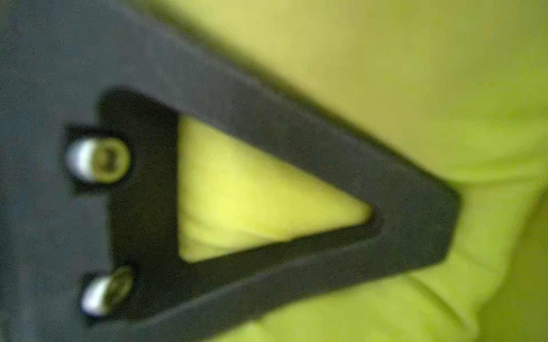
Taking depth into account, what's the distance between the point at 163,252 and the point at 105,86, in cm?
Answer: Around 4.5cm.
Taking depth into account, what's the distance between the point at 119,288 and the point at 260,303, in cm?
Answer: Around 3.9cm.
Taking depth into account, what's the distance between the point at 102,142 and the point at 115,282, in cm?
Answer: Around 3.5cm.
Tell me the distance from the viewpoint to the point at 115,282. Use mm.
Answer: Around 51mm.
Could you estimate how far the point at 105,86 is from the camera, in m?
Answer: Around 0.042m.
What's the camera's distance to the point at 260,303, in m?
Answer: Around 0.056m.
